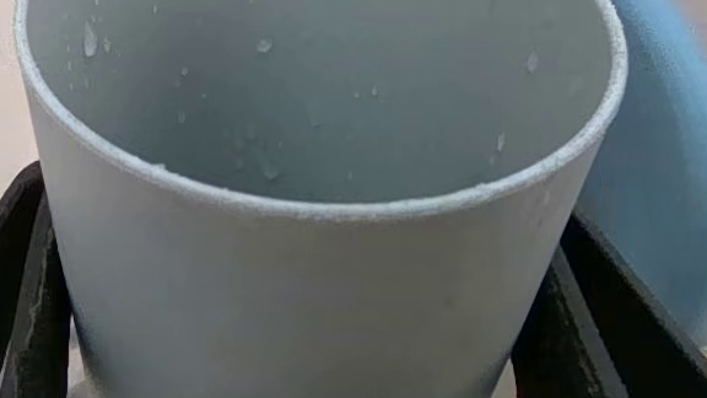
[INFO] nearest to cam (the point at 462,95|the point at 5,82): the point at 462,95
[INFO] viewer distance to the point at 271,168: 6.2 inches
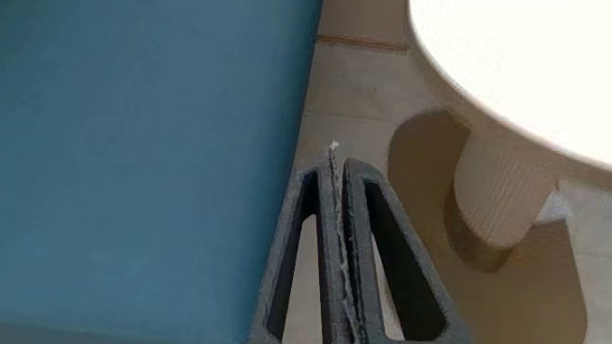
[INFO] nearest to cam (the pale wood-grain tabletop located at 586,15|the point at 417,190): the pale wood-grain tabletop located at 586,15
[INFO] viewer distance to the point at 155,209: 26.3 inches
